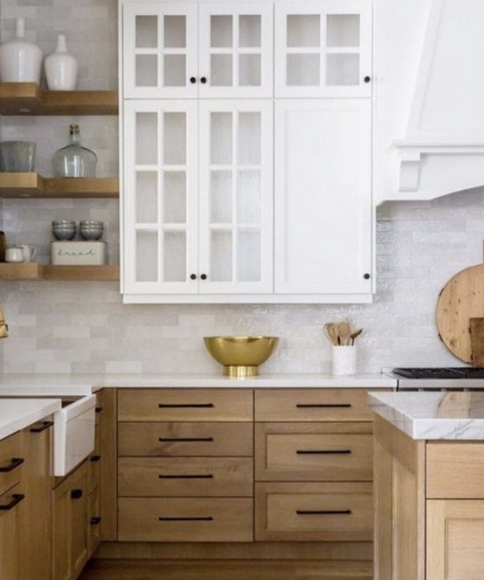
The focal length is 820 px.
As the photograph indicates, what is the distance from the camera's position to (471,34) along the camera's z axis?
3.70 m

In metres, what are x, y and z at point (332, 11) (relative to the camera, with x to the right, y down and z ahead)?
(0.44, -1.36, 3.99)

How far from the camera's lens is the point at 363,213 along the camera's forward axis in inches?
157

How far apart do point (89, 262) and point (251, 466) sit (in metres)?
1.28

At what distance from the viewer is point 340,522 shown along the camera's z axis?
3.79 metres

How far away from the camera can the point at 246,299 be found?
402 cm

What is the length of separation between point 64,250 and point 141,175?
0.55 metres

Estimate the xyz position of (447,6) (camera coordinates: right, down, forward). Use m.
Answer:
(0.93, -1.28, 3.70)

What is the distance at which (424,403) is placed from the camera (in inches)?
94.1

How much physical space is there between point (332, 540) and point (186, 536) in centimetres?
67

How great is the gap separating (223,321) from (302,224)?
689 mm

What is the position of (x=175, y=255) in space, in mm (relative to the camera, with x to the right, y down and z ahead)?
(-327, -172, 4024)

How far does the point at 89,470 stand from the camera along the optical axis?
140 inches

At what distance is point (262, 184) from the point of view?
13.1ft

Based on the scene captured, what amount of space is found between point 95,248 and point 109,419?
0.87 metres

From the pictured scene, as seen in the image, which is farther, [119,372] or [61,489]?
[119,372]

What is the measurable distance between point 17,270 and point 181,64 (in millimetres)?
1284

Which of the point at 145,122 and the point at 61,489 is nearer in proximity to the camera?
the point at 61,489

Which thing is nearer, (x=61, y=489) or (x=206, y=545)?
(x=61, y=489)

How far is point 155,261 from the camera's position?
158 inches

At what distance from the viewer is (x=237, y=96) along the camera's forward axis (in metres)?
3.98
